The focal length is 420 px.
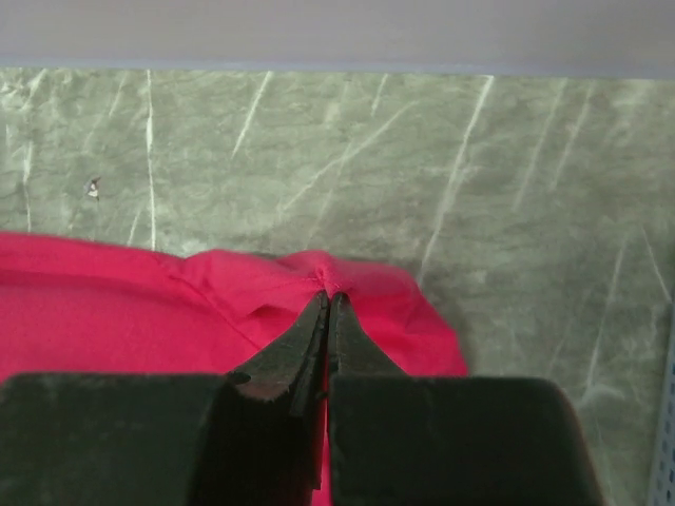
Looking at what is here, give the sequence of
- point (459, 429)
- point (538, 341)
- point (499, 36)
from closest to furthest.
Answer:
point (459, 429) → point (499, 36) → point (538, 341)

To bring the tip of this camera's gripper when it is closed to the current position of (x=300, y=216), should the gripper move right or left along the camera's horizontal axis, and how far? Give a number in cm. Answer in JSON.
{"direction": "left", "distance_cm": 2.6}

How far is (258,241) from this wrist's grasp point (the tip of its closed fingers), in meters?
0.145

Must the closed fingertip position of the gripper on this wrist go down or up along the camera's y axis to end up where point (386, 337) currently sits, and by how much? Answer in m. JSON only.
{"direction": "down", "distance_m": 0.033}

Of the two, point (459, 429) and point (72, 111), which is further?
point (72, 111)

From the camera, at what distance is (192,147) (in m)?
0.292

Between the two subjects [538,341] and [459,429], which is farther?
[538,341]

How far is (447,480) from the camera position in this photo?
0.029m

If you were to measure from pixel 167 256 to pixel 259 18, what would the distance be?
6.50 inches

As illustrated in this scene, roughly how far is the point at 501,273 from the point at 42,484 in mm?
261

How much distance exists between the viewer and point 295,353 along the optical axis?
3.49 inches

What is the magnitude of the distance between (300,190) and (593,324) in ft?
0.669

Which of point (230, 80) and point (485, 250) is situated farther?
point (230, 80)

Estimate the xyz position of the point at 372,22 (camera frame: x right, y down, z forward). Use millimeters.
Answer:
(15, -129, 232)

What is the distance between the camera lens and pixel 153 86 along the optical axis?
0.298m

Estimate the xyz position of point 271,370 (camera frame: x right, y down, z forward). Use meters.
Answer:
(-0.014, 0.023, 0.079)

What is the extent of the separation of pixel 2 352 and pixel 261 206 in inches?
8.80

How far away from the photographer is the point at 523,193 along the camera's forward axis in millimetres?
262

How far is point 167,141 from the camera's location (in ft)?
0.966

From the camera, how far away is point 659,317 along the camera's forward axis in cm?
24.8

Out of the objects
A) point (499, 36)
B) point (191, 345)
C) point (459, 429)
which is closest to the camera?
point (459, 429)

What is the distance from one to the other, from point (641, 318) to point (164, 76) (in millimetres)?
357

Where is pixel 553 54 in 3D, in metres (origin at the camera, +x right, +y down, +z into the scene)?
(0.123, -0.117, 0.245)

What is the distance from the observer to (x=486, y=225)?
0.264 metres

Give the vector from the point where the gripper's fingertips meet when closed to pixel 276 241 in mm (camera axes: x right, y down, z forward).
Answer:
(-41, -25, 131)

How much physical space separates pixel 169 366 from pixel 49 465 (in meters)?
0.283

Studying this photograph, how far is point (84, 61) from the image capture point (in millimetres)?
303
